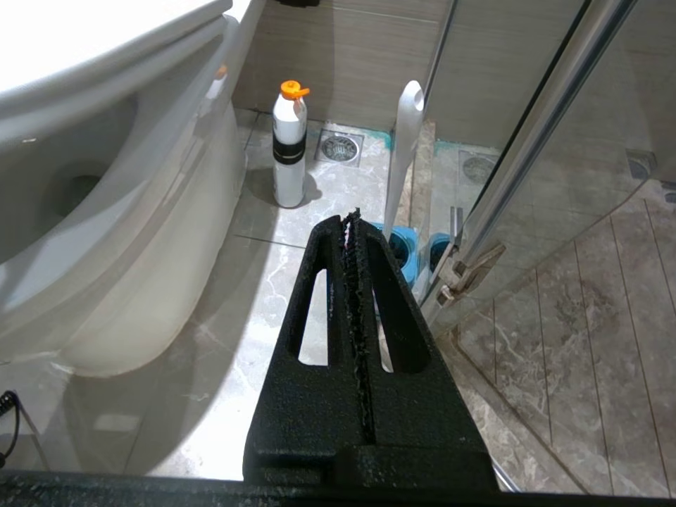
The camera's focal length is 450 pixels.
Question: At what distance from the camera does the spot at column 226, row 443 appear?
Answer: About 646 mm from the camera.

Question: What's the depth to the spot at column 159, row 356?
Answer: I'd estimate 697 mm.

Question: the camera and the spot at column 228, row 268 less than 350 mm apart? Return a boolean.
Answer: false

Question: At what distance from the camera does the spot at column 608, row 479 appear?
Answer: About 660 mm.

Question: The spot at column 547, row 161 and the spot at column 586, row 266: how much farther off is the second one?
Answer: 523 mm more distance.

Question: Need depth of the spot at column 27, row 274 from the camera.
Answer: Roughly 336 mm from the viewpoint.

